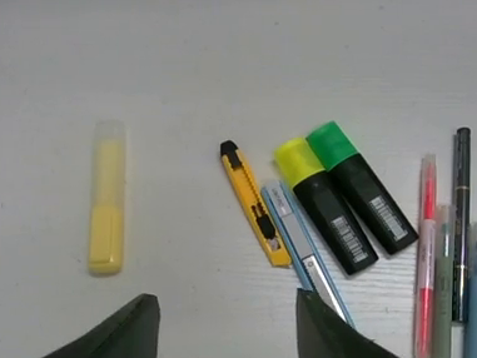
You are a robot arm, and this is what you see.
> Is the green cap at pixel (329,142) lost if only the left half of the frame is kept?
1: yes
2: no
1
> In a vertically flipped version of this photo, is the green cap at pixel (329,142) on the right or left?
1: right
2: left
1
